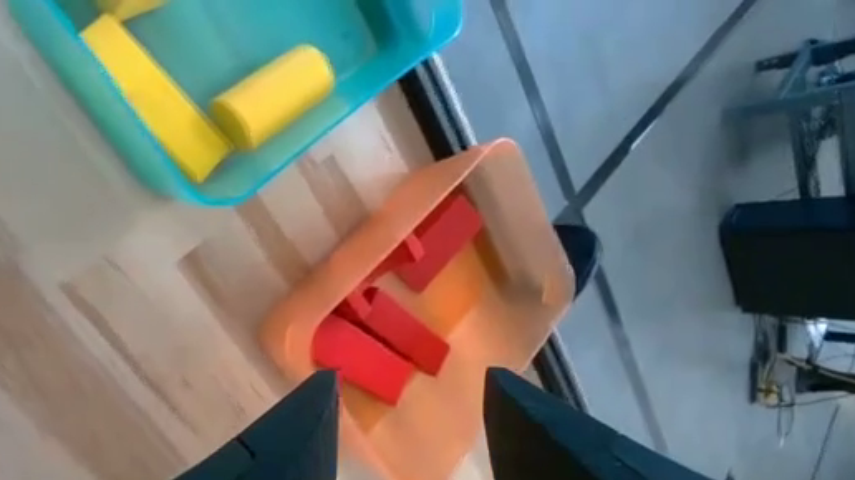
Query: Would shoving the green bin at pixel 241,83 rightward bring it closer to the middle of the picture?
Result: Yes.
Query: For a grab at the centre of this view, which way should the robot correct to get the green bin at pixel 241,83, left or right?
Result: Left.
